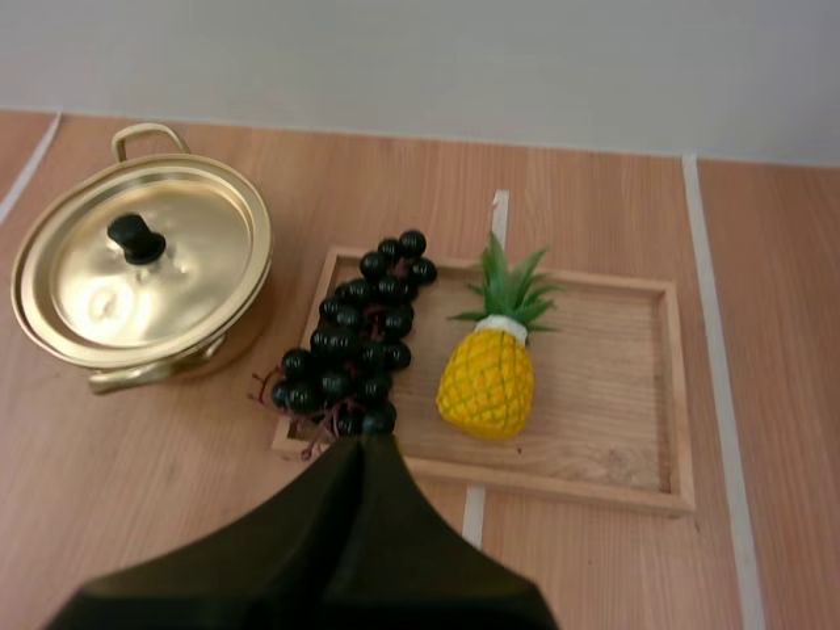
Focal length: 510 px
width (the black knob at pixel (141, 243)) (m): 0.022
